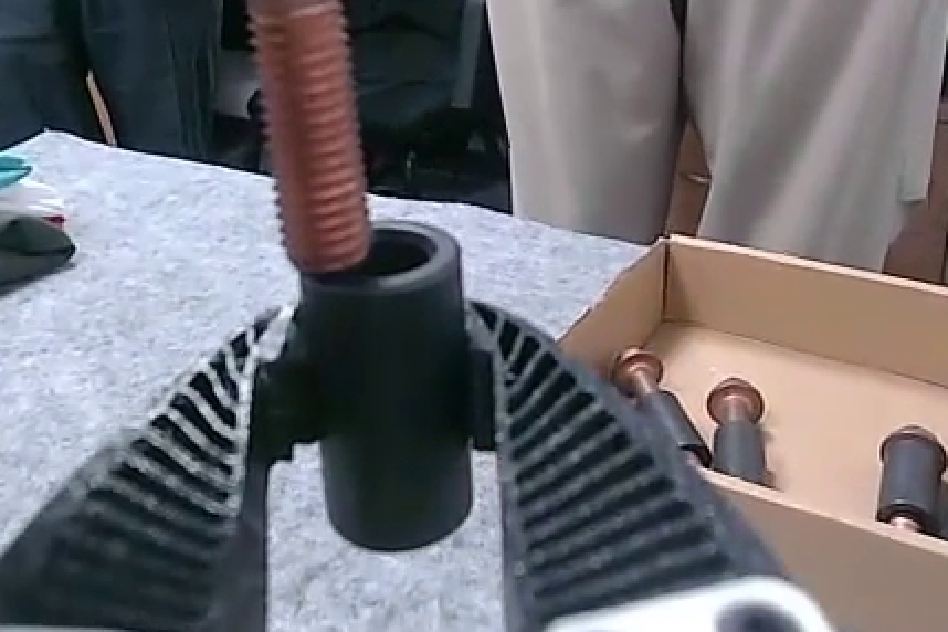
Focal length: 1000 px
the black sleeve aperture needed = 2.4 centimetres.
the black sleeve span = 4.2 centimetres.
